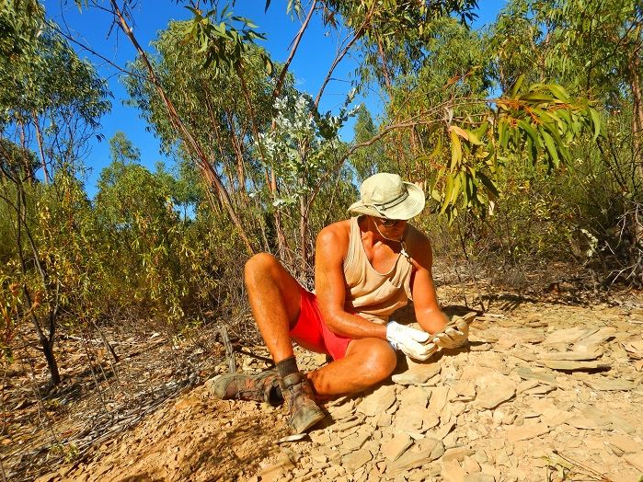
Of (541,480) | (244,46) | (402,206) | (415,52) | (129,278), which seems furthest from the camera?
(415,52)

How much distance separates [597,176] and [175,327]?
3885mm

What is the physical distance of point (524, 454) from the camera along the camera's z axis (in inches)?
54.2

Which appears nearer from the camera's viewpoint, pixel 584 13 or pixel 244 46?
pixel 244 46

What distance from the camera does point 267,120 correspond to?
8.67m

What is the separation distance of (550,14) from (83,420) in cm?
527

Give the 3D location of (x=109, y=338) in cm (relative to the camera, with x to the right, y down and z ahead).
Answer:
(-223, 103, 425)

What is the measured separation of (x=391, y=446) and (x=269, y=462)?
0.47 meters

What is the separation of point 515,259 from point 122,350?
3.69 m

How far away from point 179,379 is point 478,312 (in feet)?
6.72

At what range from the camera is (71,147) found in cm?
433

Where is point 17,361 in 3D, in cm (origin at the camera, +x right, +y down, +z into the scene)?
(-284, 112, 379)

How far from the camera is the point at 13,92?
16.5 ft

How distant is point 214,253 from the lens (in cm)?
422

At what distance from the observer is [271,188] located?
2.75 metres

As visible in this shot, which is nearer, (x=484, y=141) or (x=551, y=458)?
(x=551, y=458)

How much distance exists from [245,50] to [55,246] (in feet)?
6.30

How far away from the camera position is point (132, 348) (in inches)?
152

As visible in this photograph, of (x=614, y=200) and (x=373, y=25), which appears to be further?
(x=614, y=200)

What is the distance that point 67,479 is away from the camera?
5.98ft

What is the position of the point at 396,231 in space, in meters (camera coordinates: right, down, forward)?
(0.37, -0.05, 1.98)

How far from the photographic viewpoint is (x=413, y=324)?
2270 mm

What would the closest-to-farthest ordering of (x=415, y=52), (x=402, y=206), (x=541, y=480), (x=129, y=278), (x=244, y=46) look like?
(x=541, y=480)
(x=402, y=206)
(x=244, y=46)
(x=129, y=278)
(x=415, y=52)
